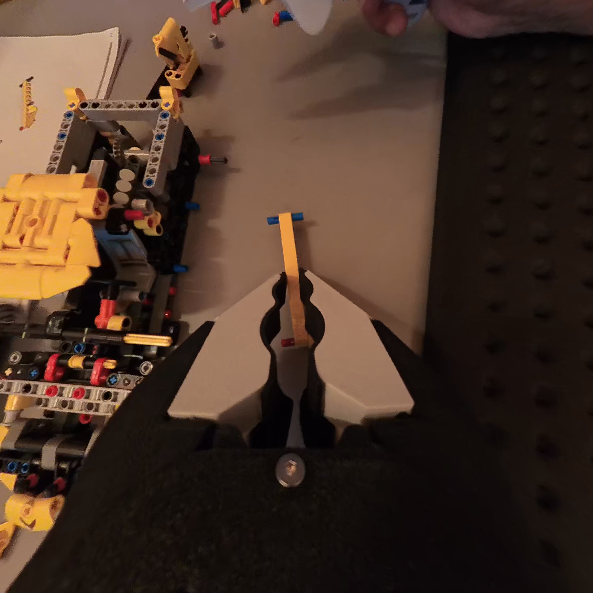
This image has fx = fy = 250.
Between the grey table seen at column 353, row 160 and the red pin seen at column 287, row 342, the distance is 14.0 cm.
The red pin seen at column 287, row 342 sits 14.7 cm from the camera.
From the viewpoint of this photo, the blue pin seen at column 298, row 217 is 16.2 cm away.
The distance between the camera and the spot at column 487, row 15 comes out to 15.4 cm.
In this image, the depth of the grey table seen at column 353, row 160 is roughly 18.3 cm.
Between the spot at column 473, row 294 and the spot at column 484, row 27, the one that lies farther from the camera is the spot at column 484, row 27.
Looking at the spot at column 275, row 292 and the spot at column 13, row 383, what sits nearer the lens is the spot at column 275, row 292.
Of the spot at column 541, row 83 and the spot at column 491, row 336, the camera is closer to the spot at column 491, row 336.
